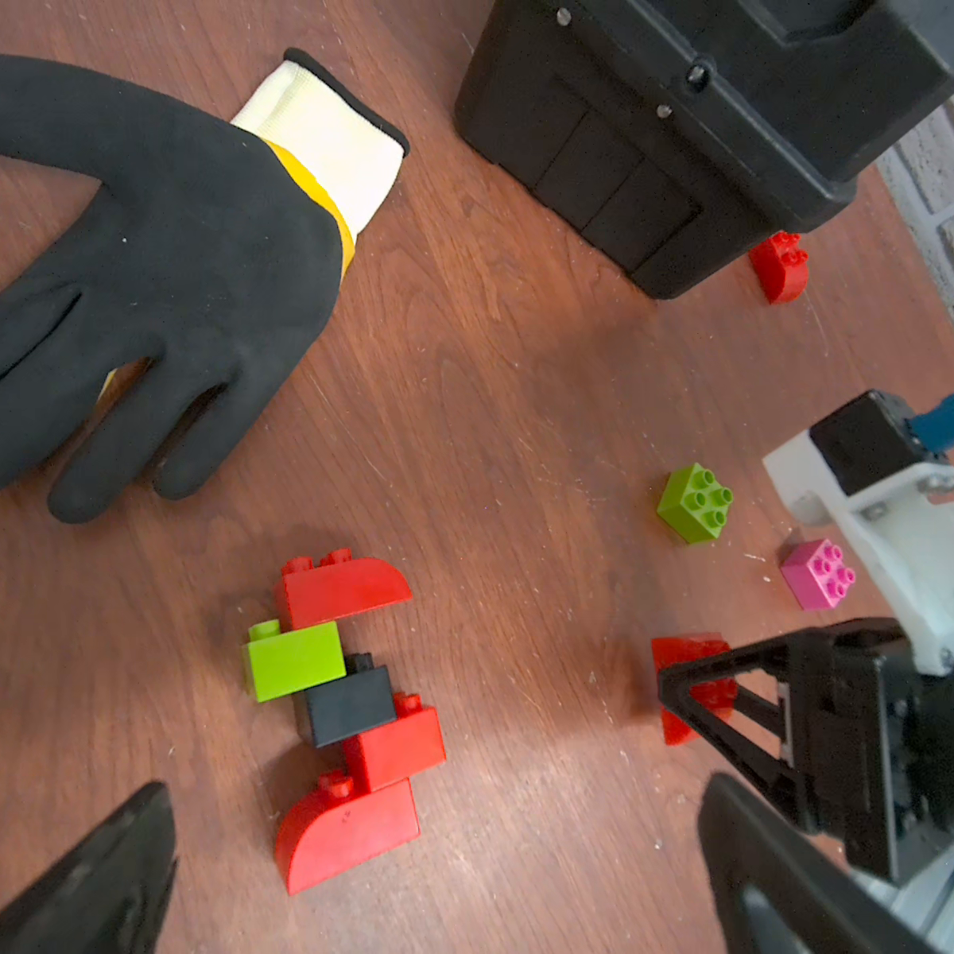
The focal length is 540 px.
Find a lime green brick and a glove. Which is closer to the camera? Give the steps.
Lime green brick: at (695, 502), depth ≈ 30.6 cm
Glove: at (191, 276), depth ≈ 22.7 cm
Comparison: 22.7 < 30.6
Answer: glove
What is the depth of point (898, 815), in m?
0.175
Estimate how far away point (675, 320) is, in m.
0.374
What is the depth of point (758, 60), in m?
0.240
